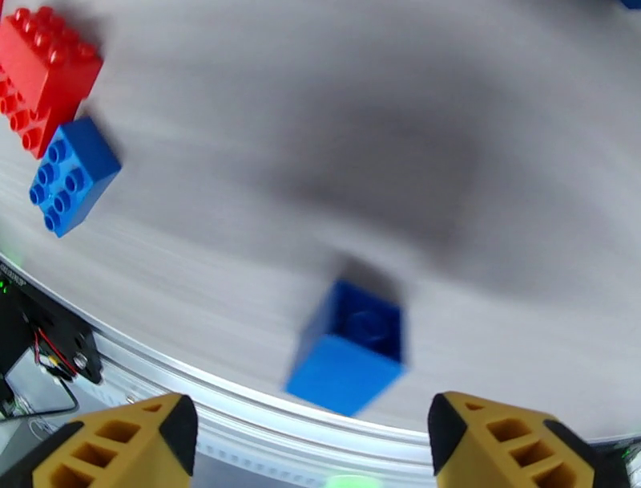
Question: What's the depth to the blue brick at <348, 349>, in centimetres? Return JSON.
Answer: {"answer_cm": 10.3}

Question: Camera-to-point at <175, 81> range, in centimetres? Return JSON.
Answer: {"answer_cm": 10.1}

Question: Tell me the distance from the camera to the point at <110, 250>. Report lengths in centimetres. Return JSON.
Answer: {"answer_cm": 14.4}

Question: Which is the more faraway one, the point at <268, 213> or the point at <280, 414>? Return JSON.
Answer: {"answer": "point at <280, 414>"}

